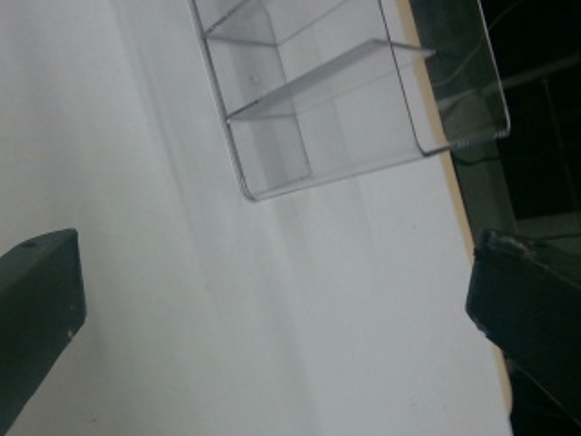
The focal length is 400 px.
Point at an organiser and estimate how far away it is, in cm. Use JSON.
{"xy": [356, 80], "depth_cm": 13.9}
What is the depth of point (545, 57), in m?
1.266
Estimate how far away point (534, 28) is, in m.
1.270
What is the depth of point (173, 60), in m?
0.178
